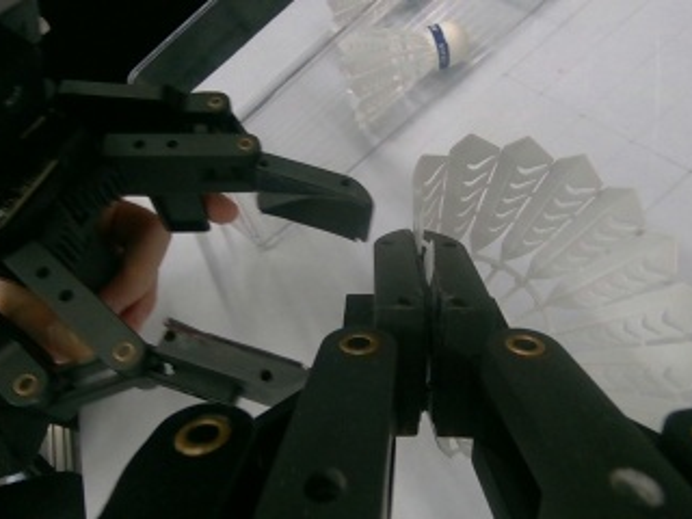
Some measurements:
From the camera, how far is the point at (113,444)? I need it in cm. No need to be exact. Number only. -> 28
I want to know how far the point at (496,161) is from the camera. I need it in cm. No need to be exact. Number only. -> 14
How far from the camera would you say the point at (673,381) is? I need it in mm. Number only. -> 118
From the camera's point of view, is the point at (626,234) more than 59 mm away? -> Yes.
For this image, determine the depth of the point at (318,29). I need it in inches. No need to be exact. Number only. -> 15
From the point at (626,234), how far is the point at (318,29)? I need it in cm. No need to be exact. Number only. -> 33
